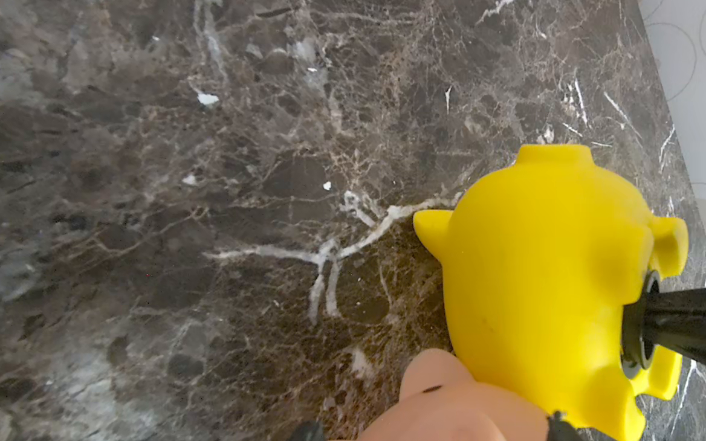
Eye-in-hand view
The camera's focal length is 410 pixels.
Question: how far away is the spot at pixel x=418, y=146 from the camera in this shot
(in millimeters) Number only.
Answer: 224

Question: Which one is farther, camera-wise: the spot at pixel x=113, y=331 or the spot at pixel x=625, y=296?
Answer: spot at pixel x=113, y=331

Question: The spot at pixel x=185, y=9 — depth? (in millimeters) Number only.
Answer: 173

